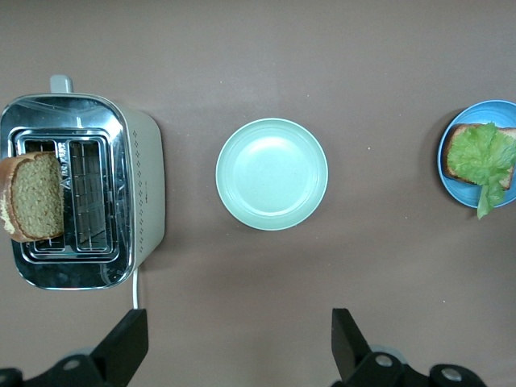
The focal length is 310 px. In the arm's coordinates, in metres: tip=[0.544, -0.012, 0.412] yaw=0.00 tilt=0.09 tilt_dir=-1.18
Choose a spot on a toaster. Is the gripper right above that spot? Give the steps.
Toaster: at (140, 194)
Where the gripper would land: (247, 192)
Offset right in the image ≈ -0.143 m
Offset up in the image ≈ 0.024 m
Image right, in the arm's axes = (cos(yaw), sin(yaw)) = (cos(0.00), sin(0.00)) = (1.000, 0.000)
Image up, in the arm's axes = (-sin(yaw), cos(yaw)) = (0.000, 1.000)
Move = offset right · image right + offset up · image up = -0.143 · (1.000, 0.000) + 0.024 · (0.000, 1.000) = (-0.143, 0.024) m
New position = tip + move = (0.544, -0.012) + (-0.143, 0.024) = (0.401, 0.012) m
Length of the move = √((-0.143)² + 0.024²) = 0.145 m
Lined up (within 0.02 m)? 0.145 ≥ 0.02, so no
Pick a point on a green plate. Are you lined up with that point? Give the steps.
Green plate: at (272, 174)
Where the gripper would land: (247, 192)
Offset right in the image ≈ 0.048 m
Offset up in the image ≈ 0.032 m
Image right, in the arm's axes = (cos(yaw), sin(yaw)) = (cos(0.00), sin(0.00)) = (1.000, 0.000)
Image up, in the arm's axes = (-sin(yaw), cos(yaw)) = (0.000, 1.000)
Move = offset right · image right + offset up · image up = 0.048 · (1.000, 0.000) + 0.032 · (0.000, 1.000) = (0.048, 0.032) m
New position = tip + move = (0.544, -0.012) + (0.048, 0.032) = (0.592, 0.020) m
Length of the move = √(0.048² + 0.032²) = 0.058 m
Lined up (within 0.02 m)? 0.058 ≥ 0.02, so no
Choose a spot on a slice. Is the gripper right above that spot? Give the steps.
Slice: at (36, 196)
Where the gripper would land: (247, 192)
Offset right in the image ≈ -0.246 m
Offset up in the image ≈ 0.034 m
Image right, in the arm's axes = (cos(yaw), sin(yaw)) = (cos(0.00), sin(0.00)) = (1.000, 0.000)
Image up, in the arm's axes = (-sin(yaw), cos(yaw)) = (0.000, 1.000)
Move = offset right · image right + offset up · image up = -0.246 · (1.000, 0.000) + 0.034 · (0.000, 1.000) = (-0.246, 0.034) m
New position = tip + move = (0.544, -0.012) + (-0.246, 0.034) = (0.298, 0.022) m
Length of the move = √((-0.246)² + 0.034²) = 0.248 m
Lined up (within 0.02 m)? 0.248 ≥ 0.02, so no
